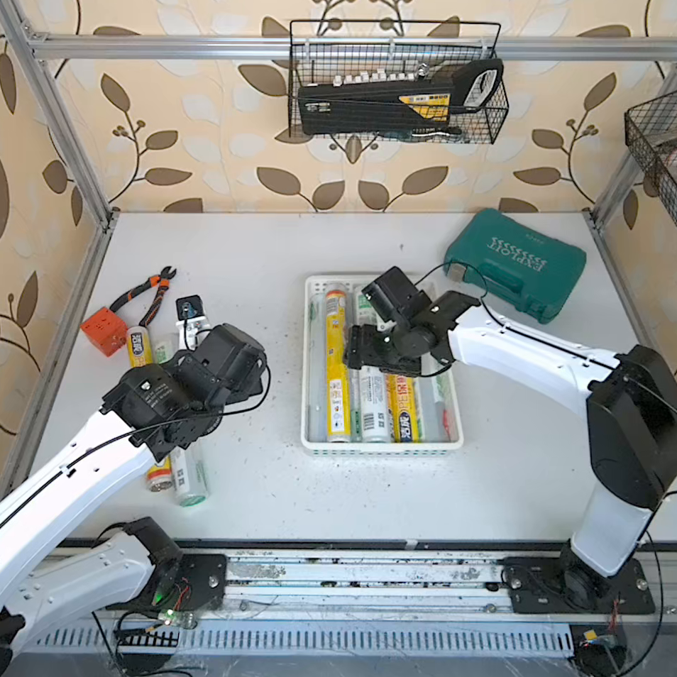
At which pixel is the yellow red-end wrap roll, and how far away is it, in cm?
(160, 477), 82.5 cm
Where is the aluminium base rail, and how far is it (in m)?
(272, 580), 0.766 m
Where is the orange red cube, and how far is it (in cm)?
(103, 329), 96.9 cm
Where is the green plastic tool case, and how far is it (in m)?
(494, 249), 1.096 m
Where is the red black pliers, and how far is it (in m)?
(162, 281), 1.091 m
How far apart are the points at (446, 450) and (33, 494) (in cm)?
61.4
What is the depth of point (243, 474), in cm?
86.3
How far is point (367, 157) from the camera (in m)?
1.139
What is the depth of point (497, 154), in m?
1.138
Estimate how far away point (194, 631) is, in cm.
71.8
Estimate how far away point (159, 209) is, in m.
1.268
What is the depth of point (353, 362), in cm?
80.7
